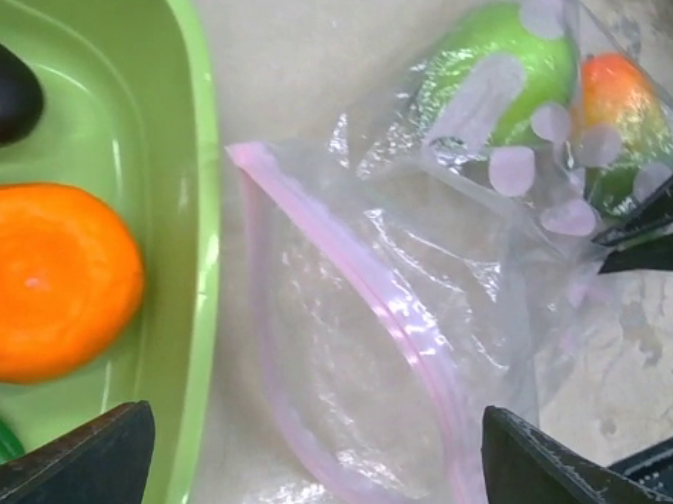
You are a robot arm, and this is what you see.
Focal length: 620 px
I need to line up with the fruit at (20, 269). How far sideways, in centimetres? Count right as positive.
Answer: -11.0
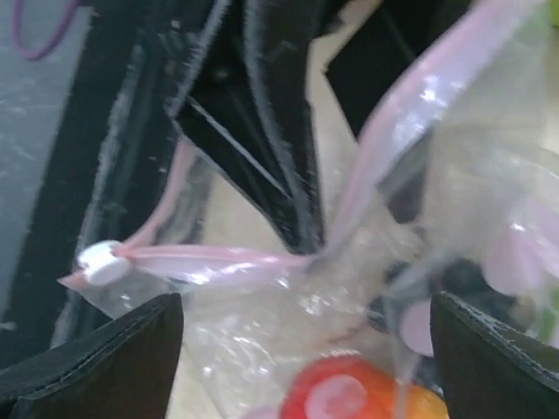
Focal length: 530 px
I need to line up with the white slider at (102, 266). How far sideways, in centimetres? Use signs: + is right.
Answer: -7.1
